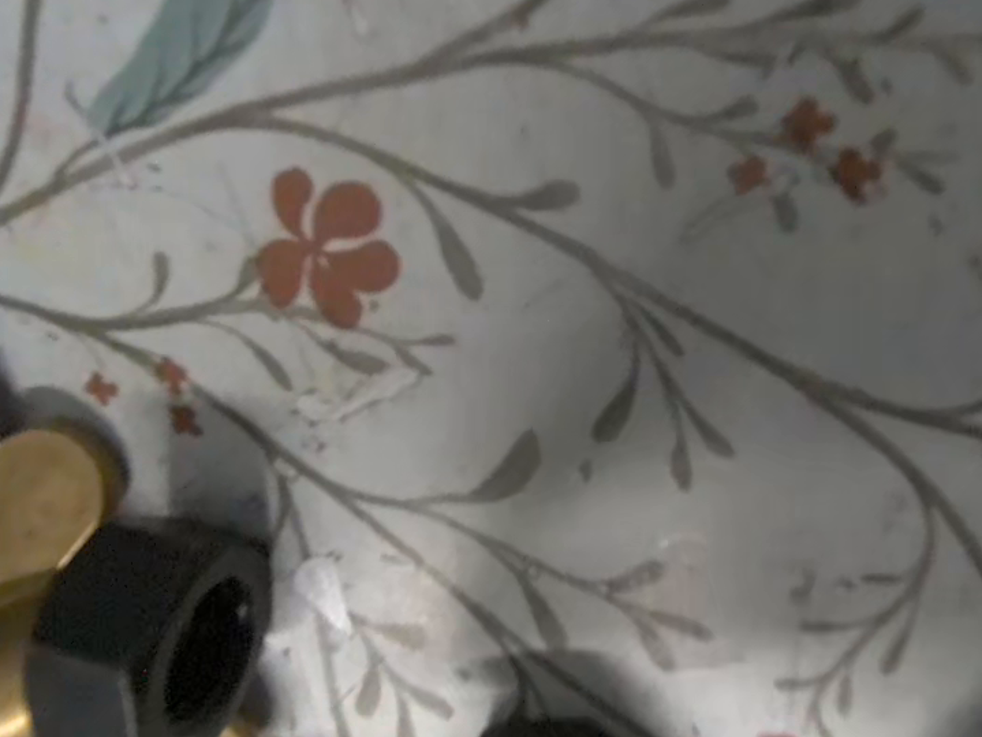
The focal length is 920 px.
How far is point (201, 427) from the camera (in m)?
0.104
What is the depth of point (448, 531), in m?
0.101
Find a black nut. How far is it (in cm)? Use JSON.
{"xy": [159, 606], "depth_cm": 9.2}
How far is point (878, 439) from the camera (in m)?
0.087
